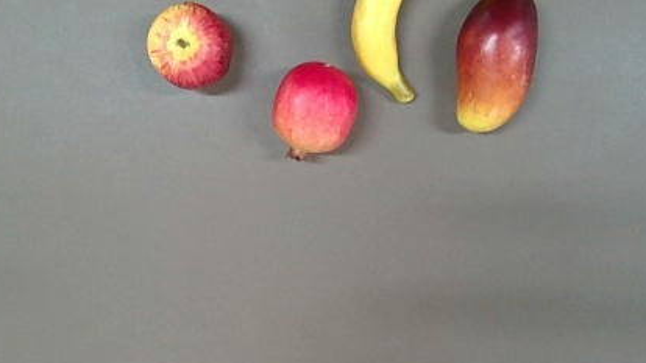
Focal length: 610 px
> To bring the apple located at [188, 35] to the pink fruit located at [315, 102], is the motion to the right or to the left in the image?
right
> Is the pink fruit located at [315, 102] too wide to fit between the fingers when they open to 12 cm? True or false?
false
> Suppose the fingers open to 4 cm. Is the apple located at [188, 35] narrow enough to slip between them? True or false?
false
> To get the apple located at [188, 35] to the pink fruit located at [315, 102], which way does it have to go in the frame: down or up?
down
